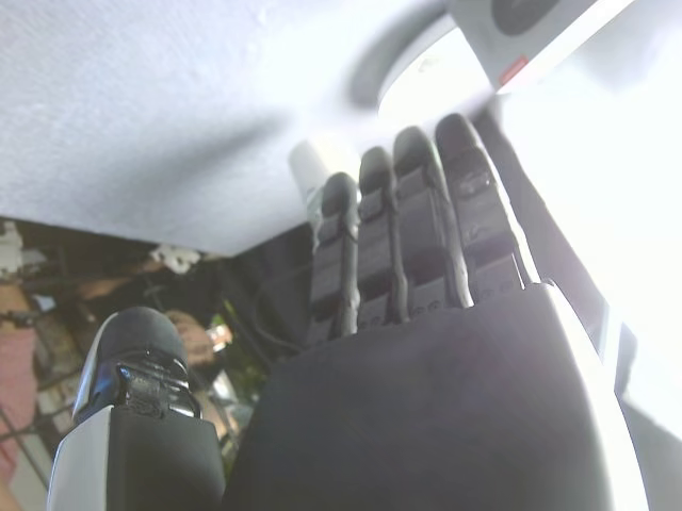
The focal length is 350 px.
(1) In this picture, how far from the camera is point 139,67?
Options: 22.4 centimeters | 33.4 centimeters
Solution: 22.4 centimeters
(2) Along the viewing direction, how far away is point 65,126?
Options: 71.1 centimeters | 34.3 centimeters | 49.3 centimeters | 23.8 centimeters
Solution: 23.8 centimeters
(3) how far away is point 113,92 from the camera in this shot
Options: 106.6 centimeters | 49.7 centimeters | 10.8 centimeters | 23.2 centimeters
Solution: 23.2 centimeters
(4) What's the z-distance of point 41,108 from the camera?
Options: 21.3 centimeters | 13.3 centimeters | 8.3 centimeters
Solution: 21.3 centimeters
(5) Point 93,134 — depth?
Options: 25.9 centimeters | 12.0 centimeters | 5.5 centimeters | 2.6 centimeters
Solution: 25.9 centimeters
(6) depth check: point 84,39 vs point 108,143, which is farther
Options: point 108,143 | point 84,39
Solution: point 108,143
